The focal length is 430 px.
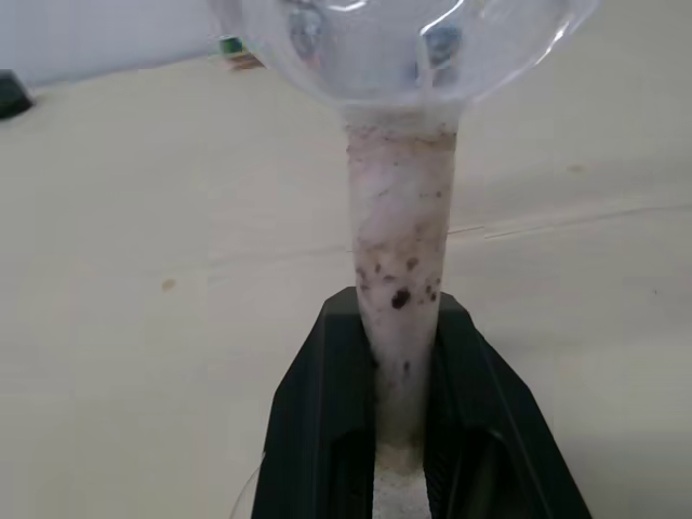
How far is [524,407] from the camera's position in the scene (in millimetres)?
61

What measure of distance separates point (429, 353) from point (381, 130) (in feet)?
0.118

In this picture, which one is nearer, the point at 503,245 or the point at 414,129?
the point at 414,129

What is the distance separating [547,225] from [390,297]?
140mm

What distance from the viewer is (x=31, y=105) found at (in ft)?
1.461

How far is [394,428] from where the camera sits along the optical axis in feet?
0.234

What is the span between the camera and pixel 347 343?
6.8cm

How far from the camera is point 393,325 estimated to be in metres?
0.066

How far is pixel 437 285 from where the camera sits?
0.066 metres

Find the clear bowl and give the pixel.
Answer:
[400,43]

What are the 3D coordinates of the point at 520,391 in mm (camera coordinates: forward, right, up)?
(62, 27, -20)

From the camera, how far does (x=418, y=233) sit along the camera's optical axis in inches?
2.40

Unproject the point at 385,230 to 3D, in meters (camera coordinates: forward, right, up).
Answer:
(0.061, 0.006, 0.004)

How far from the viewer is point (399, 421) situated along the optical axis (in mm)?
71

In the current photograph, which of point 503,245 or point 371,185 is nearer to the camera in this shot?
point 371,185

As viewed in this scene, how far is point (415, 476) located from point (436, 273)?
3.8 centimetres

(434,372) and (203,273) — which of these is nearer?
(434,372)
